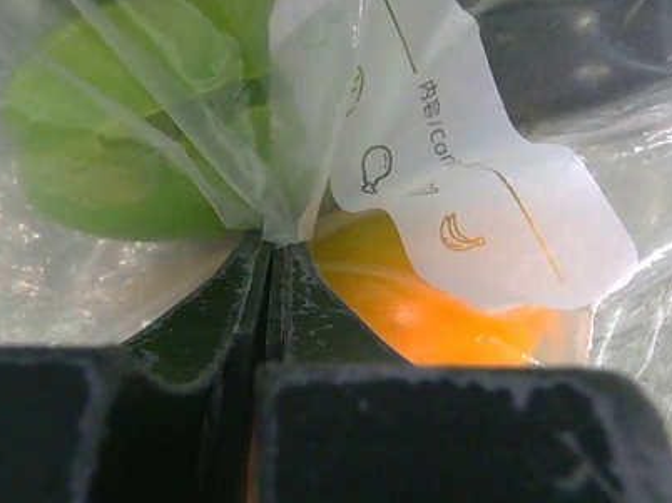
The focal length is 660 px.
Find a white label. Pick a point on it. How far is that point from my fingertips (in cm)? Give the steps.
Where the fingertips would meet: pixel (309, 244), depth ≈ 14.9 cm
White label: pixel (418, 124), depth ≈ 17.5 cm
Forward = object depth − fingertip depth = 17.5 − 14.9 = 2.6 cm
Right of the fingertips ≈ 2.9 cm
Down from the fingertips ≈ -2.9 cm
Straight-line distance = √(forward² + right² + down²) = √(2.6² + 2.9² + (-2.9)²) = 4.9 cm
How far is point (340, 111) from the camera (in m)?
0.168
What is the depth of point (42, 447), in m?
0.032
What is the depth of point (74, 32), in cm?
15.1
